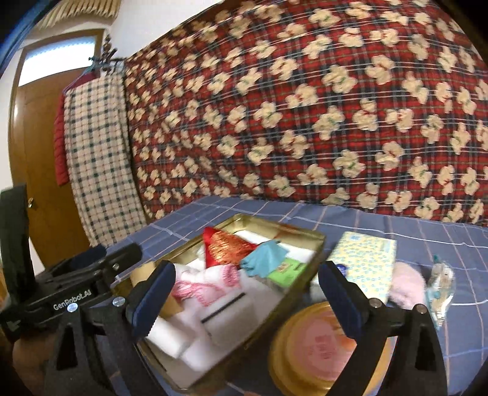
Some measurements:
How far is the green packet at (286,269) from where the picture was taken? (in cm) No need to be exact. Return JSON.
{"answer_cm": 24}

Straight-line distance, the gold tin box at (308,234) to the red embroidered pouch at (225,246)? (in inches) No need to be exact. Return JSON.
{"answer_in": 5}

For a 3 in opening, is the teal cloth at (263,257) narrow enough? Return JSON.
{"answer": true}

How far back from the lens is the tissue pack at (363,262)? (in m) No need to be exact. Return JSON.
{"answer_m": 0.19}

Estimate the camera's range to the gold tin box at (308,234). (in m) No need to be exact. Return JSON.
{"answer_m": 0.29}

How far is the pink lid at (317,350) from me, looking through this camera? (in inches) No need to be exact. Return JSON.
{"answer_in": 4}

